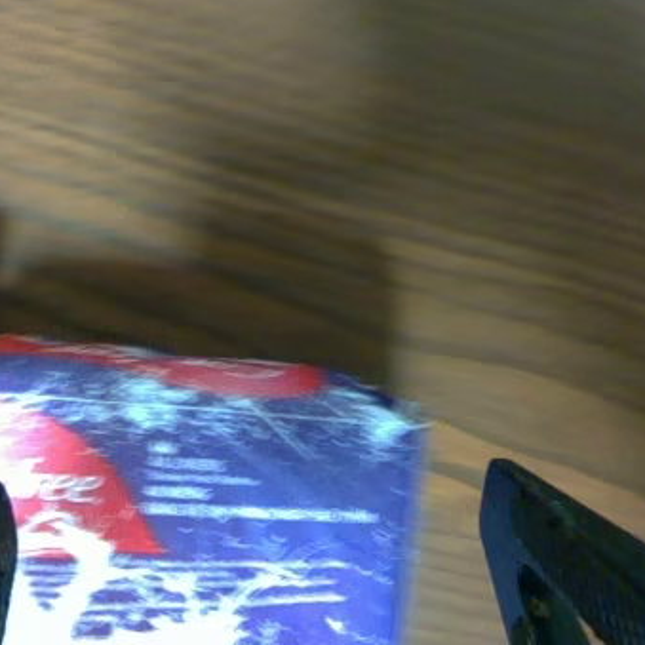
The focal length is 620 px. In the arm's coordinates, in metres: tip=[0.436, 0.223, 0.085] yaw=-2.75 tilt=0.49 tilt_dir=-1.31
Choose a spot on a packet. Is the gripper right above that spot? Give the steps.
Packet: pixel (210, 476)
Where the gripper would land: (222, 482)
Offset right in the picture ≈ -0.003 m
Offset up in the picture ≈ 0.001 m
Picture right, in the arm's axes = (cos(yaw), sin(yaw)) = (cos(-2.75), sin(-2.75)) = (-0.924, -0.382)
Picture up, in the arm's axes = (-sin(yaw), cos(yaw)) = (0.382, -0.924)
Move = offset right × picture right + offset up × picture up = -0.003 × (-0.924, -0.382) + 0.001 × (0.382, -0.924) = (0.003, 0.000) m
Goal = tip + move = (0.436, 0.223) + (0.003, 0.000) = (0.439, 0.223) m
Distance to move = √(0.003² + 0.000²) = 0.003 m
Lined up (within 0.02 m)? 0.003 < 0.02, so yes
